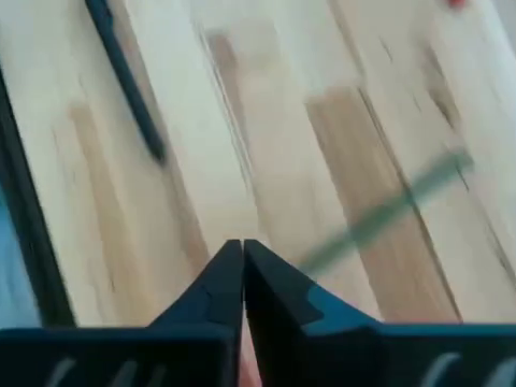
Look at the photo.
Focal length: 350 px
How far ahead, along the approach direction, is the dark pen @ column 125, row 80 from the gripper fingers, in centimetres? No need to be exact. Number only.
14

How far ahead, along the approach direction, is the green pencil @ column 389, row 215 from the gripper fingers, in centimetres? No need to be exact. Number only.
10

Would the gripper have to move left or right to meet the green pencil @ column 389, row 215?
right

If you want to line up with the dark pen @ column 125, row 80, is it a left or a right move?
left

